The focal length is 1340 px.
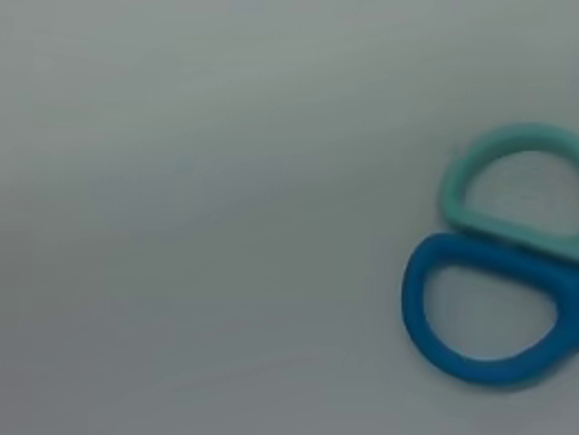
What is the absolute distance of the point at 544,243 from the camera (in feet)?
0.83

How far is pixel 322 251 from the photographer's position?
0.27 meters

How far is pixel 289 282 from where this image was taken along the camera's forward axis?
27.4cm

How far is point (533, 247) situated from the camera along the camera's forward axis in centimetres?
25.5

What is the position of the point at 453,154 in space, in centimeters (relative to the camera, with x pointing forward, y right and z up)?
(27.2, 3.3, 1.3)

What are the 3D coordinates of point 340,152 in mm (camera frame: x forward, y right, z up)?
(280, 11, 14)

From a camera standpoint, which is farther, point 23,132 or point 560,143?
point 23,132

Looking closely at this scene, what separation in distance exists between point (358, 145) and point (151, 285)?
52 millimetres

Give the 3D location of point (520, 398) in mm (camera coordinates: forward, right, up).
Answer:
(252, 43, -33)

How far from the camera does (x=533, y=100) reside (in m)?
0.27

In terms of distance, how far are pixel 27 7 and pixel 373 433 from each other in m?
0.14

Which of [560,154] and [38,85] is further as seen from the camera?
[38,85]

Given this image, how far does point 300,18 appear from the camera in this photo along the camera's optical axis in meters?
0.29

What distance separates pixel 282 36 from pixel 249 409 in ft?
0.27

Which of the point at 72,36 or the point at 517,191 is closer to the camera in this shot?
the point at 517,191

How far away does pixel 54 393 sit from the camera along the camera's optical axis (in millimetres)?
284

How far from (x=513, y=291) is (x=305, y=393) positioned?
45 mm

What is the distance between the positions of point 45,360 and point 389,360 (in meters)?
0.07

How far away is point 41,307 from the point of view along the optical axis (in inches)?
11.50

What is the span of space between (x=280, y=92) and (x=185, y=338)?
56 millimetres

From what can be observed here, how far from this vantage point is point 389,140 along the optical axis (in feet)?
0.91
